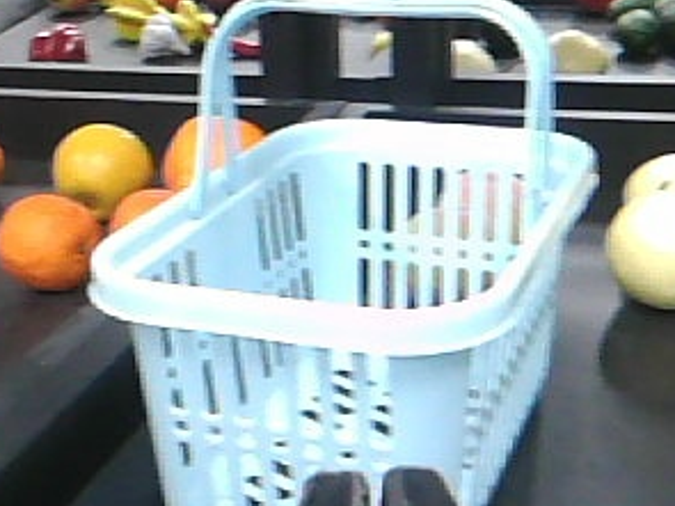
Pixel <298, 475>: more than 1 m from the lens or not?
No.
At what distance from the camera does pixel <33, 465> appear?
0.543 m.
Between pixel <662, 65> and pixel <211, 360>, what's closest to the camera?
Pixel <211, 360>.
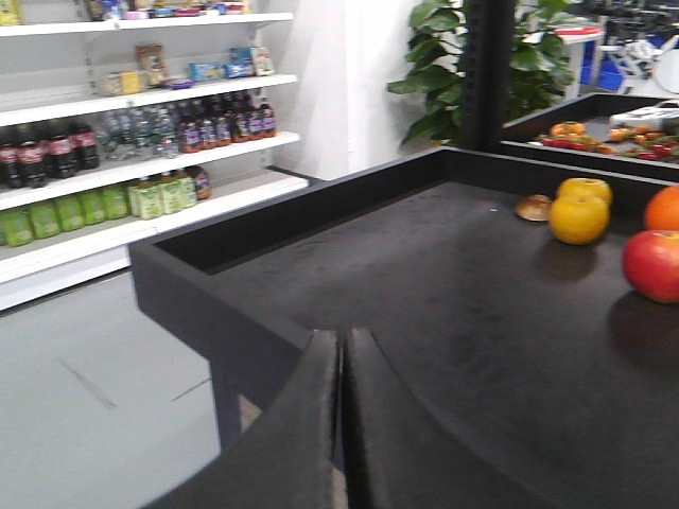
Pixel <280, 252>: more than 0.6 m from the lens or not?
Yes.
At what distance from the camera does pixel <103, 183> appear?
2.260 m.
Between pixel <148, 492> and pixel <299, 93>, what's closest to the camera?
Pixel <148, 492>.
